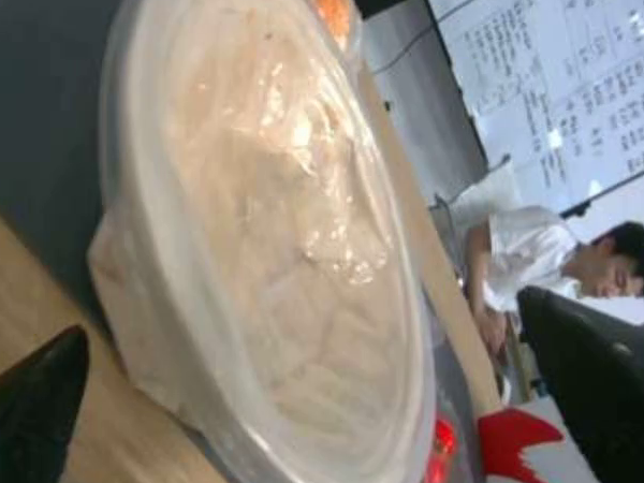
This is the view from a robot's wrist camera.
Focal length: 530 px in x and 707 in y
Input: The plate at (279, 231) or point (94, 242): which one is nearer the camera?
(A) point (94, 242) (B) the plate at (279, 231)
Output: (A)
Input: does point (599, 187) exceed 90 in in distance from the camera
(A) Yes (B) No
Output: (A)
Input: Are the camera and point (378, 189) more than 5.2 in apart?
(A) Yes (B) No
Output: (A)
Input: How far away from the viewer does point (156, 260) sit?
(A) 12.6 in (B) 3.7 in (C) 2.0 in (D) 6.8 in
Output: (B)
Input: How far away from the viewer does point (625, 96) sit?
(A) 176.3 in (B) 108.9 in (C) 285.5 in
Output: (B)
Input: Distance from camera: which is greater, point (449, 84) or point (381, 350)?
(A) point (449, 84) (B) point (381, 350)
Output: (A)
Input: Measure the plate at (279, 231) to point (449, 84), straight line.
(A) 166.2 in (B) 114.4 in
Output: (B)
